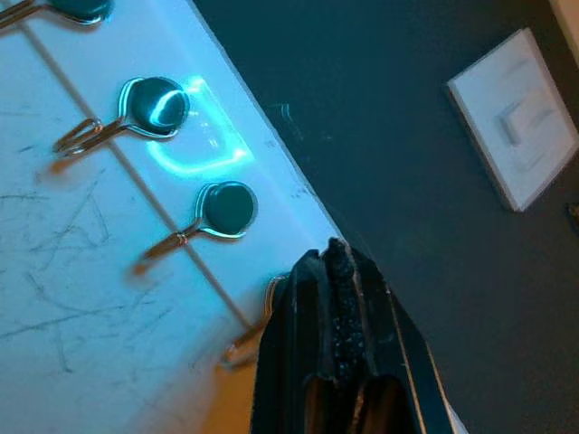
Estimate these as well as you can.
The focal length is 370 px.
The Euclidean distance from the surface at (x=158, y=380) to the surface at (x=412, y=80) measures 170 mm.
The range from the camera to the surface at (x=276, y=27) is 150 mm.
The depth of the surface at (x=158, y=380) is 119 mm.
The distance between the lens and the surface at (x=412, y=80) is 180 mm.
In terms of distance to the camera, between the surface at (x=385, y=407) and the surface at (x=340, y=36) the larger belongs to the surface at (x=340, y=36).
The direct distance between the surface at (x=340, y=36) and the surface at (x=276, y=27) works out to 32 mm.
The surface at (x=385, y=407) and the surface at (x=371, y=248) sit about 99 mm from each other.
